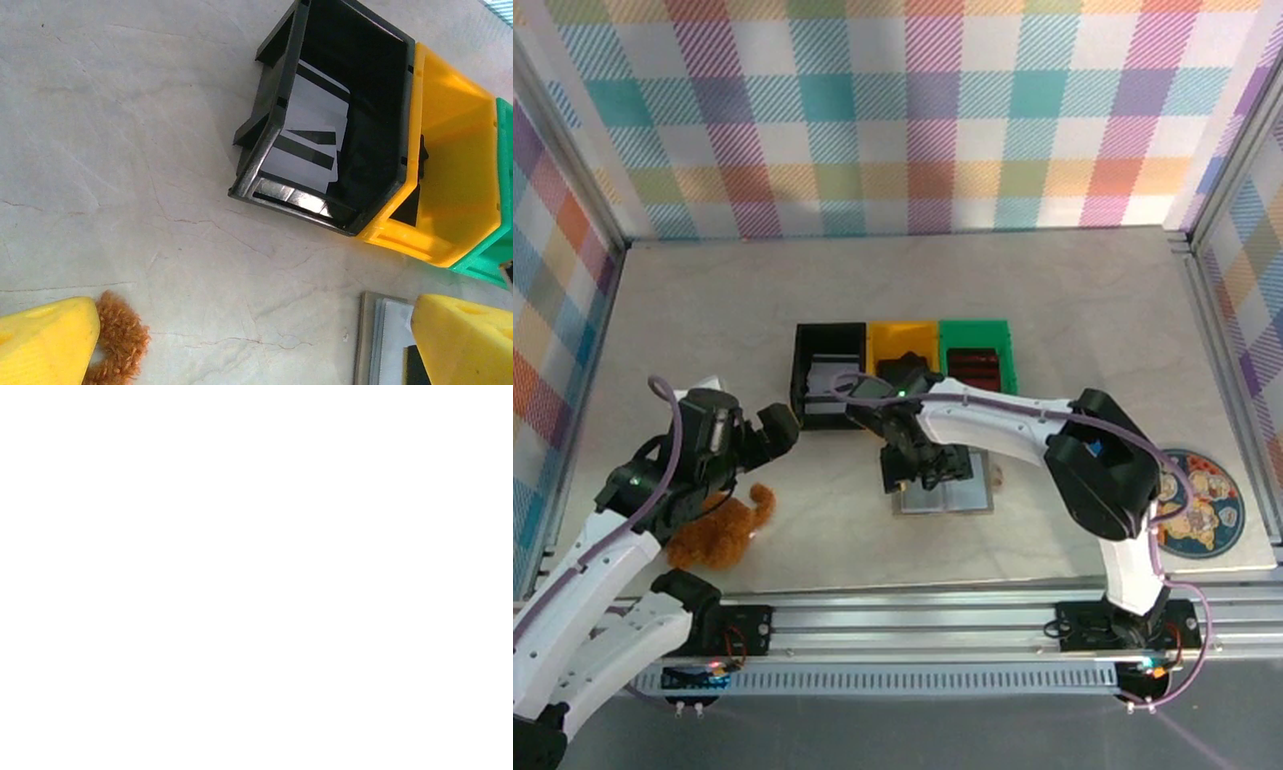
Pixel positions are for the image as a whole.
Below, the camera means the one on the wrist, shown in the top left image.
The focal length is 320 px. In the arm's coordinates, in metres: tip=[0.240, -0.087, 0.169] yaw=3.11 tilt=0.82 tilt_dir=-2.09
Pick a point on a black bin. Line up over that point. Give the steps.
Black bin: at (268, 120)
Where the gripper would land: (157, 290)
Offset right in the picture ≈ 0.049 m
Offset up in the picture ≈ 0.107 m
Picture right, in the arm's axes = (cos(yaw), sin(yaw)) = (cos(3.11), sin(3.11)) = (-1.000, 0.032)
Picture up, in the arm's axes = (-sin(yaw), cos(yaw)) = (-0.032, -1.000)
Move = offset right × picture right + offset up × picture up = 0.049 × (-1.000, 0.032) + 0.107 × (-0.032, -1.000) = (-0.052, -0.105) m
Goal = tip + move = (0.240, -0.087) + (-0.052, -0.105) = (0.188, -0.192) m
Length of the move = √((-0.052)² + (-0.105)²) = 0.117 m
Lined up before the move (within 0.02 m)? 0.117 ≥ 0.02, so no
